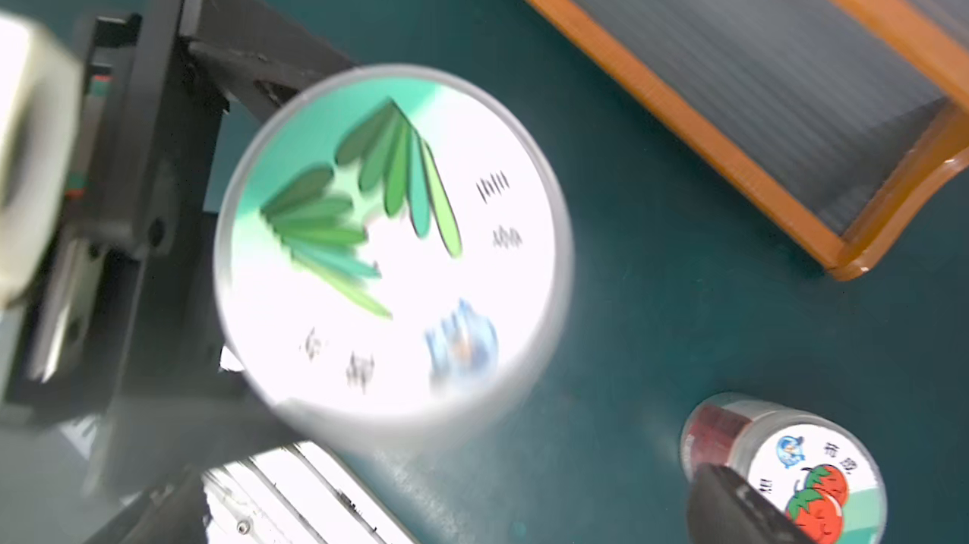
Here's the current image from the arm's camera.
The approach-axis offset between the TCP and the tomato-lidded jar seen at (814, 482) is 6in.
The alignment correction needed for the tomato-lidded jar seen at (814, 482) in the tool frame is 8in to the right and 7in down.
